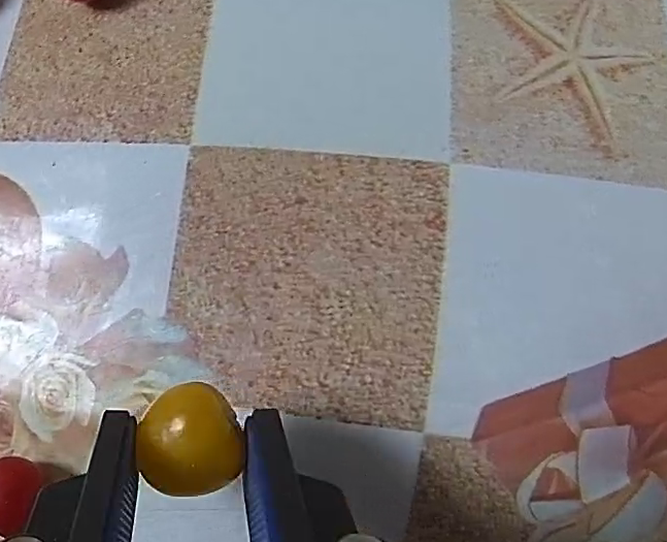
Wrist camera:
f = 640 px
depth at the spot at [442, 41] ... 16.0 cm
depth at the yellow cherry tomato near [190, 438] ... 11.0 cm
Euclidean distance the spot at [327, 139] to the yellow cherry tomato near [190, 438] ... 8.2 cm
distance between the spot at [260, 150] and the spot at [225, 479] ... 8.3 cm
camera-to-spot at [260, 150] distance ... 15.8 cm
range to the spot at [455, 189] ... 15.3 cm
depth of the spot at [225, 479] ... 11.4 cm
